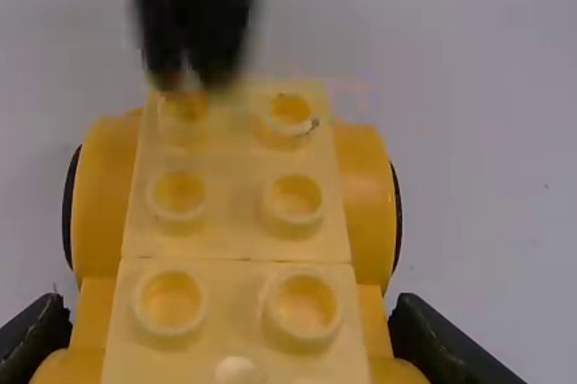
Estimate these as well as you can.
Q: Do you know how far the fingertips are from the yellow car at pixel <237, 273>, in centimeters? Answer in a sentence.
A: Right now, the yellow car at pixel <237, 273> is 3.3 cm from the gripper tips.
